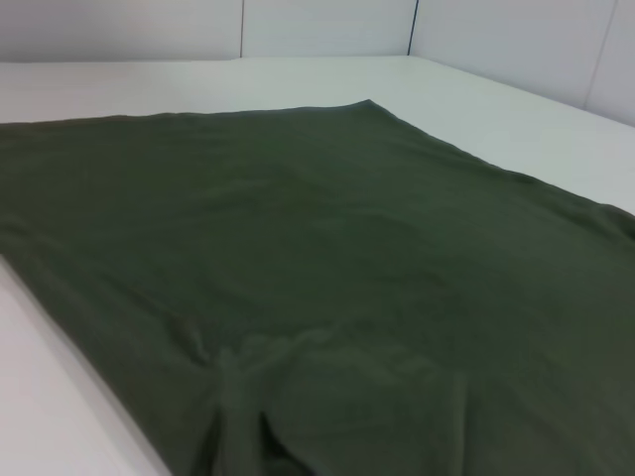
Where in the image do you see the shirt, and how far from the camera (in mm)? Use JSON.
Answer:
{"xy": [297, 227], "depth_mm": 459}

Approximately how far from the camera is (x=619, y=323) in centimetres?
38.3

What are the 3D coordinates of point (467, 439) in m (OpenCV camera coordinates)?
(0.071, 0.090, 0.277)

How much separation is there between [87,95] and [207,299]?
45.4cm

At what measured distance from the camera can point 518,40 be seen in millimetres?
1029

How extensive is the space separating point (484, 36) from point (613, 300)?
794 millimetres

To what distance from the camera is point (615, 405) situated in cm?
31.2

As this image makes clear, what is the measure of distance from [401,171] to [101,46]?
0.517m

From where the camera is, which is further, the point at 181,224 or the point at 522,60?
the point at 522,60

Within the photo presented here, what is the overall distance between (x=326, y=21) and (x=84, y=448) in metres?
0.947

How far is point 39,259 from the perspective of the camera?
0.378 meters

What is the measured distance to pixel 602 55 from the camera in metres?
0.922

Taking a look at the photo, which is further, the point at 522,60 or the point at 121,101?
the point at 522,60

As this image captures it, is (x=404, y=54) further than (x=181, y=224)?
Yes

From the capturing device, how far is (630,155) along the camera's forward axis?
753mm

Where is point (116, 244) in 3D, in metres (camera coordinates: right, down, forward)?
(-0.130, 0.002, 0.405)

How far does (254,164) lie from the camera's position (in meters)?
0.571

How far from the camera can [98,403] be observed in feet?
0.905
